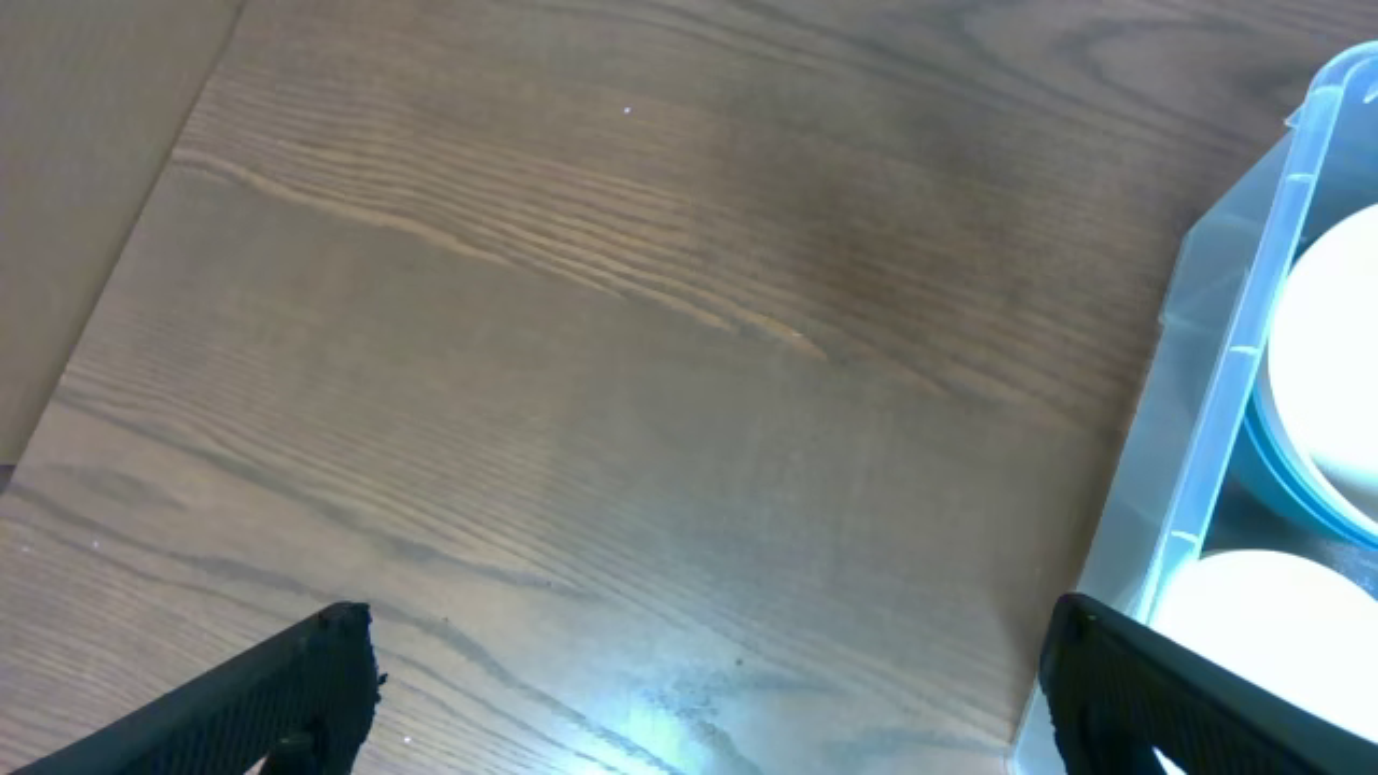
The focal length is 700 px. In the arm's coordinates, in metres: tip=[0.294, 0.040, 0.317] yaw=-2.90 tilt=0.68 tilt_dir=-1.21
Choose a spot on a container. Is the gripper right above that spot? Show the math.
Container: at (1308, 184)
Where the gripper would land: (743, 565)
Gap right in the picture ~ 0.228 m
Gap up in the picture ~ 0.155 m
Picture right, in the arm's axes = (cos(yaw), sin(yaw)) = (cos(-2.90), sin(-2.90)) = (-0.971, -0.239)
Picture up, in the arm's axes = (-sin(yaw), cos(yaw)) = (0.239, -0.971)
Move = gap right * picture right + gap up * picture up = 0.228 * (-0.971, -0.239) + 0.155 * (0.239, -0.971) = (-0.184, -0.205) m
Goal = tip + move = (0.294, 0.040) + (-0.184, -0.205) = (0.110, -0.165) m
Length of the move = sqrt((-0.184)**2 + (-0.205)**2) = 0.275 m
Lined up (within 0.02 m)? 0.275 >= 0.02, so no
